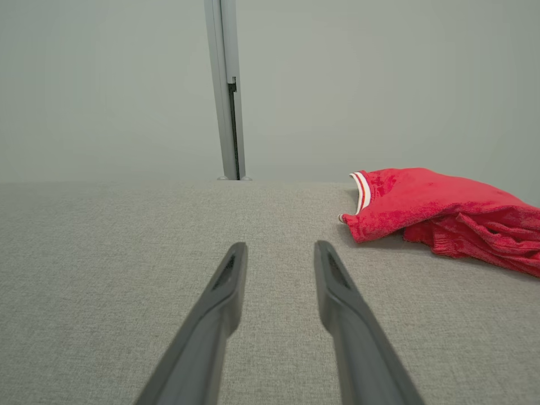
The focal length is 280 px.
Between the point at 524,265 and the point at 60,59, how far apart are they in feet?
3.223

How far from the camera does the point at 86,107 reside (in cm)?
75.0

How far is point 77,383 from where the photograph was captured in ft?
0.590

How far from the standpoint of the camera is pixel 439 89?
683mm

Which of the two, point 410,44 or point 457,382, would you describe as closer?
point 457,382

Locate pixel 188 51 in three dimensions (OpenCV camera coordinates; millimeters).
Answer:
(-198, -365, 672)

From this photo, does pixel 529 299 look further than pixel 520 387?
Yes

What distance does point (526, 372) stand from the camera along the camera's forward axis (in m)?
0.180

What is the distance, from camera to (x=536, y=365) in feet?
0.604

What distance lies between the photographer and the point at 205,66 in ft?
2.255

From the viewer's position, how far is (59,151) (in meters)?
0.817

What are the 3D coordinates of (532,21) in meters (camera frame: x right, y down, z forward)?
(0.605, -0.418, 0.599)

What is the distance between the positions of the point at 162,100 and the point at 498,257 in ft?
2.489

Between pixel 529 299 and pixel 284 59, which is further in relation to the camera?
pixel 284 59

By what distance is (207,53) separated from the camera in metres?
0.673

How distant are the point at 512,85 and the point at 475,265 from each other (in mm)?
662

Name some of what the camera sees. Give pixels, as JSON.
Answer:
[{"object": "white-striped rib band", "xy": [363, 192]}]

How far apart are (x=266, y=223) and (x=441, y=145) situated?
2.138 ft
